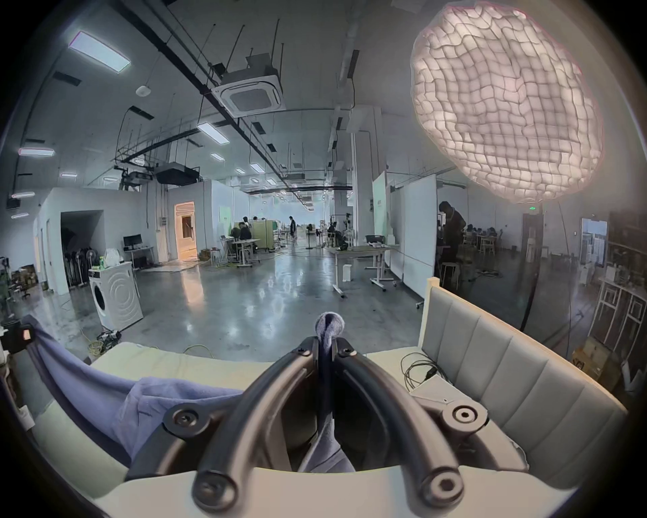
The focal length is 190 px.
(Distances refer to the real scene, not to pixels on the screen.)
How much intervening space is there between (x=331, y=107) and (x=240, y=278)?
5774mm

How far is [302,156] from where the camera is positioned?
23.012ft

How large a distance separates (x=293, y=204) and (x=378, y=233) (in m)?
4.009

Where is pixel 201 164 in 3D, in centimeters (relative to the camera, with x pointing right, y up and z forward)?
(-469.7, 364.1, 581.4)

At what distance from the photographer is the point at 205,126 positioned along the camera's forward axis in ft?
9.608

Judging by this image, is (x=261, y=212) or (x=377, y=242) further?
(x=261, y=212)

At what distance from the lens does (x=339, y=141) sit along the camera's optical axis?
6.303 metres

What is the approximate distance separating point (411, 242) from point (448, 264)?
94.8cm

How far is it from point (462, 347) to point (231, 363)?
1.062 m

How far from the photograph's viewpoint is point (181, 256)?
6.175 metres

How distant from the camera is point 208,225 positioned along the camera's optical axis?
6109 millimetres

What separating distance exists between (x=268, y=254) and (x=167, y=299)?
4.024 m

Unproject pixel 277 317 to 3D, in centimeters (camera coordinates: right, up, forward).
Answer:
(-60.2, -75.8, 237.6)

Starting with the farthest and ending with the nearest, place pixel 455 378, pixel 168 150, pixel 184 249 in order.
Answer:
pixel 184 249
pixel 168 150
pixel 455 378

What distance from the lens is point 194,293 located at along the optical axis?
124.55 inches

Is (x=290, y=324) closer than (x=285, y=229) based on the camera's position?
Yes

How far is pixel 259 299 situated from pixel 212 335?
1165 millimetres

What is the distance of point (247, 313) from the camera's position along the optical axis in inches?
97.32

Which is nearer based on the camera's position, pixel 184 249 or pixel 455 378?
pixel 455 378

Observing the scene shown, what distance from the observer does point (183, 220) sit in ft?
20.212

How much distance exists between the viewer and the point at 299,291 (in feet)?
10.936

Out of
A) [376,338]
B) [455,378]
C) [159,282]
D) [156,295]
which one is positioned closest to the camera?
[455,378]

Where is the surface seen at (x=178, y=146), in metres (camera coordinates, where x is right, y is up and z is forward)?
(-5.150, 4.002, 4.768)
